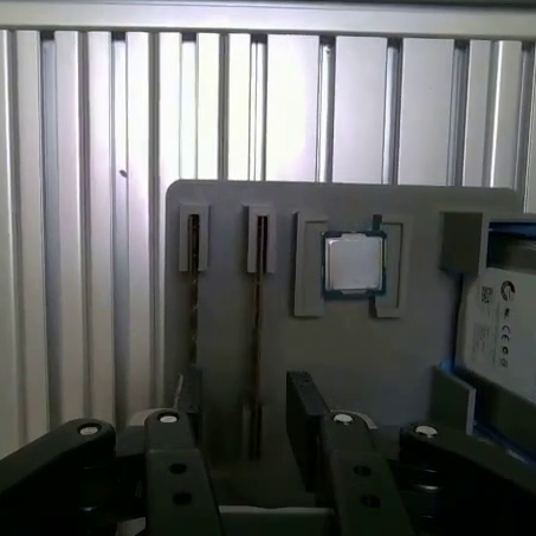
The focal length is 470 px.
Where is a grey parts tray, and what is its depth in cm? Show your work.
Location: (369, 352)
Opposite edges: (165, 341), (450, 347)
Span in the image = sqrt((450 - 165)^2 + (347 - 341)^2) = 285 px
Physical span: about 17.0 cm
Depth = focal length * physical span / span in the image = 470 * 17.0 / 285 = 28.0 cm
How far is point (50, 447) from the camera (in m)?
0.097
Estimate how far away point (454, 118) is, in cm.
27.4
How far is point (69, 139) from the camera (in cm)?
26.7
